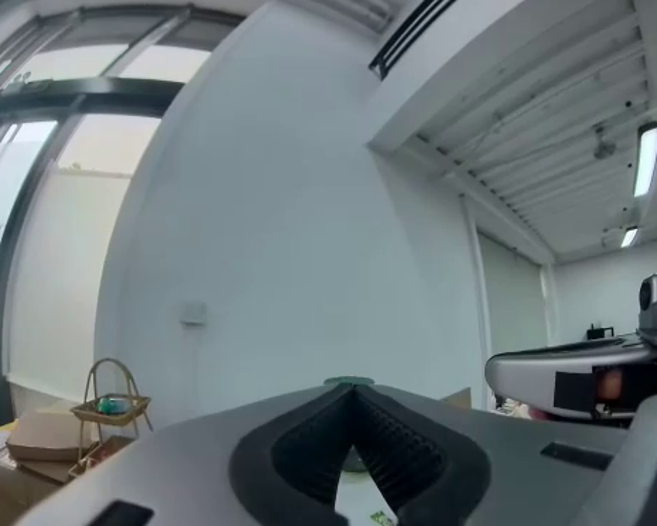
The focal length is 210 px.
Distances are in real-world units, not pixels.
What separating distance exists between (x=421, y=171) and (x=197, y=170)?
1598 mm

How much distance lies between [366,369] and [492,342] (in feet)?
5.940

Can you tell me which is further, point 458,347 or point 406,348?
point 458,347

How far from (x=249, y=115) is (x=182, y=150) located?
416 mm

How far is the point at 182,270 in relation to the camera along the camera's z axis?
742 mm

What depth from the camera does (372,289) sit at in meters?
1.084

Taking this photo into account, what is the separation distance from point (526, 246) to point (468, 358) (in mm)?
2912

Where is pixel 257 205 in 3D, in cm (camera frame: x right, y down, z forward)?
(-31.7, -25.7, 93.7)

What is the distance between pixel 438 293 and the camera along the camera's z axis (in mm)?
1325

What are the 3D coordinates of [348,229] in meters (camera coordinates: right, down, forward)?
(0.103, -0.176, 1.117)

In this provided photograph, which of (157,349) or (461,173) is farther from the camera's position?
(461,173)

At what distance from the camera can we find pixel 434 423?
5.6 cm

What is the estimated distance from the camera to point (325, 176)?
1.144 metres

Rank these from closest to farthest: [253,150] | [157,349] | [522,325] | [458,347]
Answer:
[157,349] < [253,150] < [458,347] < [522,325]

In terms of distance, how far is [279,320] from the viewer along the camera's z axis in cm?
84.7

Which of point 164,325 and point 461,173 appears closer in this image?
point 164,325

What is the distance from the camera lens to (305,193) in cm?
106.0

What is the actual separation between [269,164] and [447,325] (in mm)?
1464

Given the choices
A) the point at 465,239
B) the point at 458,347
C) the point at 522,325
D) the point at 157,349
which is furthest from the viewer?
the point at 522,325

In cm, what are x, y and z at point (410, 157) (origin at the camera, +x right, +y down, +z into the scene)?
(62.7, -84.2, 152.9)

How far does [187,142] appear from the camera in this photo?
858 mm

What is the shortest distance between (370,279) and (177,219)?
92.8 cm

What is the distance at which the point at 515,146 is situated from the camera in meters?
1.406
